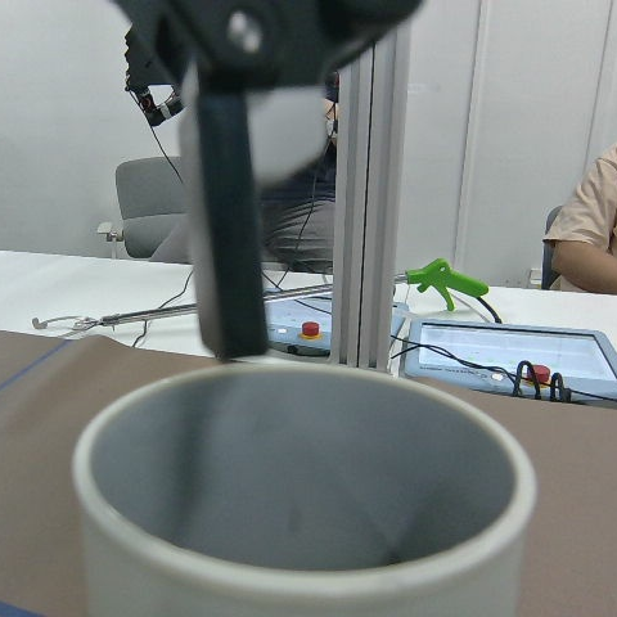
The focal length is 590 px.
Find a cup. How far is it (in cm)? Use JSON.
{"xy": [246, 489], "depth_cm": 15.1}
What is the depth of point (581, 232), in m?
1.411
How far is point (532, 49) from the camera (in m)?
2.123
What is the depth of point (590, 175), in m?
1.446
